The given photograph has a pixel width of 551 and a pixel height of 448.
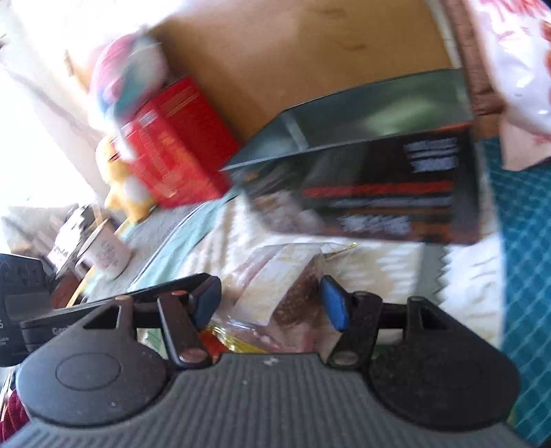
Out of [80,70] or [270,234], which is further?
[80,70]

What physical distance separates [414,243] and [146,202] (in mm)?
558

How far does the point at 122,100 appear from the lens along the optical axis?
0.300 m

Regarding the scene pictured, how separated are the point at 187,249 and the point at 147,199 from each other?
0.276m

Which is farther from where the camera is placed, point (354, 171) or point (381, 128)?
point (381, 128)

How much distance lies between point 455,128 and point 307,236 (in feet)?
0.555

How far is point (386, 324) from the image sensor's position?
0.083 m

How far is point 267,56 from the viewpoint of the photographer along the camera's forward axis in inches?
12.08

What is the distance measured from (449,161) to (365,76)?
0.231 metres

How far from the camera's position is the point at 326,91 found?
1.060ft

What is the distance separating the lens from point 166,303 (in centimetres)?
8.3

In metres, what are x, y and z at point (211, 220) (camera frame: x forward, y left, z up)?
(0.381, 0.088, 0.003)

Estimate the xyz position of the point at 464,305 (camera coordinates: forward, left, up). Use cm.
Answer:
(11.4, -11.5, -4.9)

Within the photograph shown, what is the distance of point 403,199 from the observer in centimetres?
15.5

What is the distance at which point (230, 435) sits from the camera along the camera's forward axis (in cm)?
3.3

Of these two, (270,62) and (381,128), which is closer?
(381,128)

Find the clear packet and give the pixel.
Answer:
[286,276]

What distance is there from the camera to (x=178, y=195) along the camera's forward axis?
1.581ft
